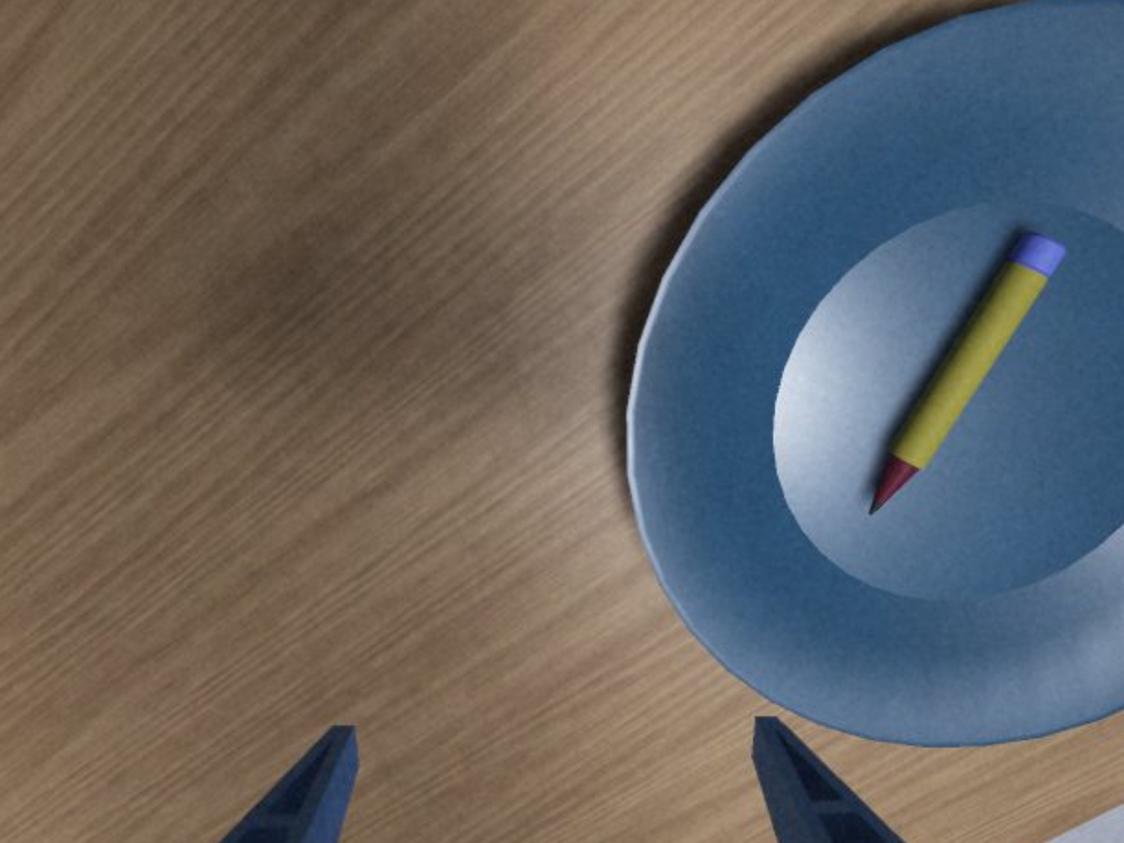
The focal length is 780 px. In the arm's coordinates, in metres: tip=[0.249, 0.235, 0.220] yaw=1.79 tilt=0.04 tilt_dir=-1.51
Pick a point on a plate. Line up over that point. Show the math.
Plate: pixel (1060, 443)
Spot straight below the gripper: (571, 465)
Offset right in the image ≈ 0.174 m
Offset up in the image ≈ 0.010 m
Image right, in the arm's axes = (cos(yaw), sin(yaw)) = (cos(1.79), sin(1.79)) = (-0.217, 0.976)
Image up, in the arm's axes = (-sin(yaw), cos(yaw)) = (-0.976, -0.217)
Move = offset right · image right + offset up · image up = 0.174 · (-0.217, 0.976) + 0.010 · (-0.976, -0.217) = (-0.048, 0.168) m
Goal = tip + move = (0.249, 0.235) + (-0.048, 0.168) = (0.201, 0.403) m
Length of the move = √((-0.048)² + 0.168²) = 0.175 m
Lined up before moving (within 0.02 m)? 0.175 ≥ 0.02, so no
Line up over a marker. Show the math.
Marker: pixel (968, 360)
Spot straight below the gripper: (571, 465)
Offset right in the image ≈ 0.130 m
Offset up in the image ≈ 0.043 m
Image right, in the arm's axes = (cos(yaw), sin(yaw)) = (cos(1.79), sin(1.79)) = (-0.217, 0.976)
Image up, in the arm's axes = (-sin(yaw), cos(yaw)) = (-0.976, -0.217)
Move = offset right · image right + offset up · image up = 0.130 · (-0.217, 0.976) + 0.043 · (-0.976, -0.217) = (-0.070, 0.118) m
Goal = tip + move = (0.249, 0.235) + (-0.070, 0.118) = (0.179, 0.353) m
Length of the move = √((-0.070)² + 0.118²) = 0.137 m
Lined up before moving (within 0.02 m)? 0.137 ≥ 0.02, so no
